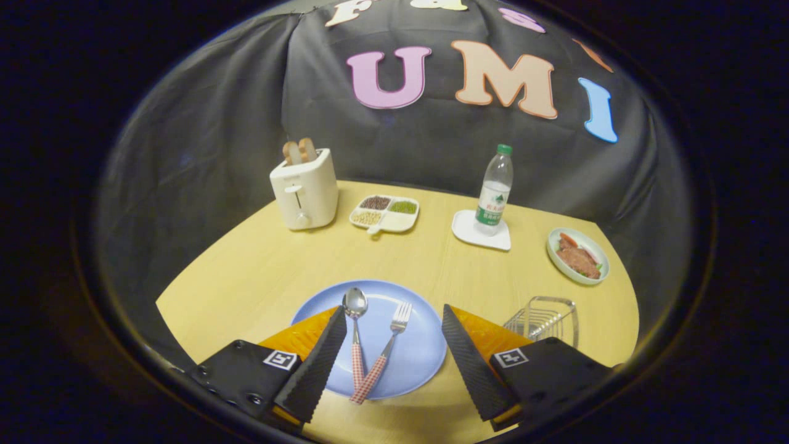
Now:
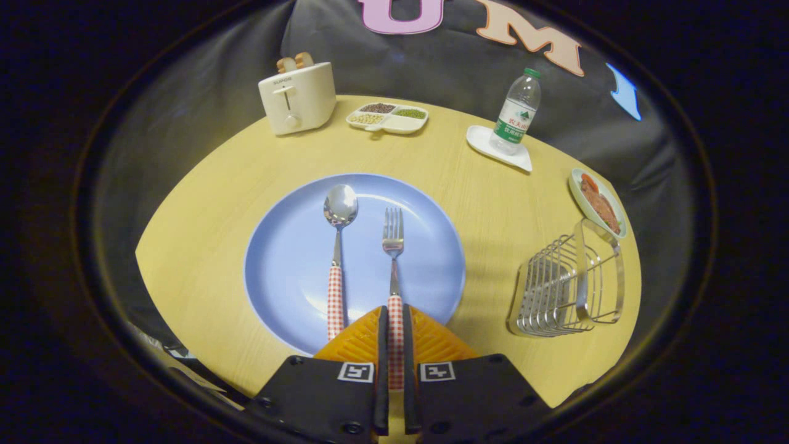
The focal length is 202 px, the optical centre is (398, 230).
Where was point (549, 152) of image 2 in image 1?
[529, 217]
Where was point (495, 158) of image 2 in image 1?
[477, 244]
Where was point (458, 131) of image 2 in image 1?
[445, 220]
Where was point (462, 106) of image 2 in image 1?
[448, 187]
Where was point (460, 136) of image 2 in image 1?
[446, 226]
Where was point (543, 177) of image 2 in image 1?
[522, 248]
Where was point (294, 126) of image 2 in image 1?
[306, 224]
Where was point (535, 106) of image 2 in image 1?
[509, 183]
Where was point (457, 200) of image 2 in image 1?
[444, 290]
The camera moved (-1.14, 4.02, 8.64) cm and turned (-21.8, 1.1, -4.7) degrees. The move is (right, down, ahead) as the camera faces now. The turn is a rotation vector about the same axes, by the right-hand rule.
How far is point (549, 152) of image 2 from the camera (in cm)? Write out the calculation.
Match in image 1: (529, 217)
Lens distortion: too large to triangulate
Depth by eye ~ 38.4 cm
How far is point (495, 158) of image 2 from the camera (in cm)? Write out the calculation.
Match in image 1: (477, 244)
Lens distortion: too large to triangulate
Depth by eye ~ 32.1 cm
